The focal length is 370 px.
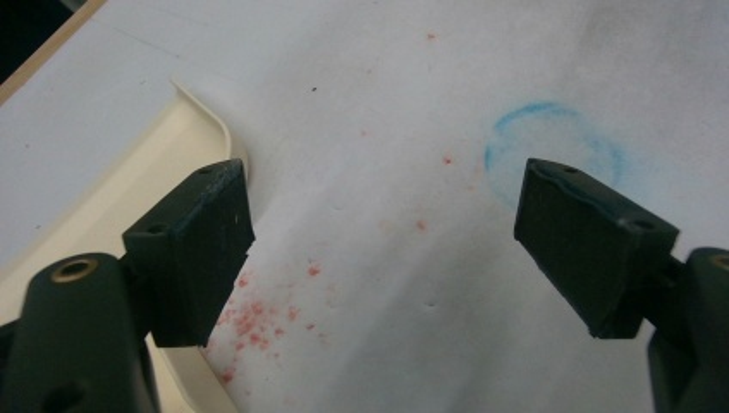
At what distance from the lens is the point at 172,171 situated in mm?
198

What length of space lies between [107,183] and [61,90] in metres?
0.14

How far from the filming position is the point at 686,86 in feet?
0.43

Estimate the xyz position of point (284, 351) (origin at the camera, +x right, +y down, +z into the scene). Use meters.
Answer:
(-0.030, 0.054, 0.139)

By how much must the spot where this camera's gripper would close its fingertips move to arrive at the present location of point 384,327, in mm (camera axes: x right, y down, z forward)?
(2, 47, 23)

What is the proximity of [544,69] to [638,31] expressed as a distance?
3.7 cm

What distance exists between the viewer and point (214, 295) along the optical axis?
3.31 inches

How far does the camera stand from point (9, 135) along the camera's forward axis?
28.2 centimetres

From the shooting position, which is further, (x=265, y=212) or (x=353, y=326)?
(x=265, y=212)

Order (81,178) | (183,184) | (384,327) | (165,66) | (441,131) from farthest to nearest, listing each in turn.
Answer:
(165,66) > (81,178) > (441,131) > (384,327) > (183,184)

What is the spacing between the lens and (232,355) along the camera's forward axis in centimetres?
14.5

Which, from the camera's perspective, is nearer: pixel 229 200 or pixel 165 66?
pixel 229 200

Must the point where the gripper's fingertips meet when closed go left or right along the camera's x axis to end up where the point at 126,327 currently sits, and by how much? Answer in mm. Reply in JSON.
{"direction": "left", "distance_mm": 41}

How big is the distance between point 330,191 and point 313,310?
51mm

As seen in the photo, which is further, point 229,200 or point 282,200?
point 282,200

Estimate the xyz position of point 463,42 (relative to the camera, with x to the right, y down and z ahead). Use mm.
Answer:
(46, -77, 174)

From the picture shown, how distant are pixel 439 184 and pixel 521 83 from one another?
56 millimetres

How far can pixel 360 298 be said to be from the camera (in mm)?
138

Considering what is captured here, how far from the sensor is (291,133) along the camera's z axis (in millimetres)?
186

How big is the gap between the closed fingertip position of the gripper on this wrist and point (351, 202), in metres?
0.05

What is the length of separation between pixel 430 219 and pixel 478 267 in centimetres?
2.5

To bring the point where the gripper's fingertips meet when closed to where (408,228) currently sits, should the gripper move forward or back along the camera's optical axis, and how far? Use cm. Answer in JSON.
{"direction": "forward", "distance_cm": 3.6}

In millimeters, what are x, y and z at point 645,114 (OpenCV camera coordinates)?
(100, -33, 132)

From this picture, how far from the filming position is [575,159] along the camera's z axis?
5.26 inches

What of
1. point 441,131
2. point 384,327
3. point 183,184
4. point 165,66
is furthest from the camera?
point 165,66

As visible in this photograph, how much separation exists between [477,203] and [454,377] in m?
0.06

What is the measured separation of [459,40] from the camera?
0.17m
